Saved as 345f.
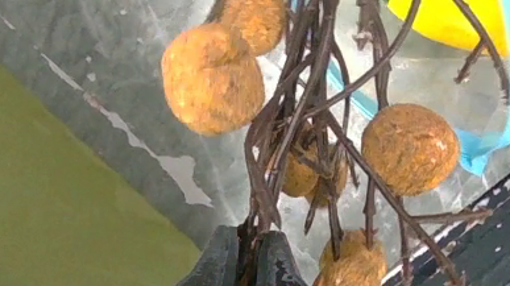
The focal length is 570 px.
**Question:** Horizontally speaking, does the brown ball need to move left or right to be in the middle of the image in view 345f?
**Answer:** left

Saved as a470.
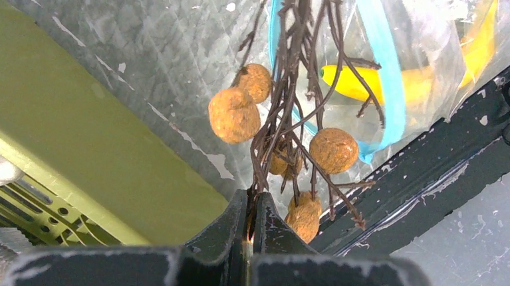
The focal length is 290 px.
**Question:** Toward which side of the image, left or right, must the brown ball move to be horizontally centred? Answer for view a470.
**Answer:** left

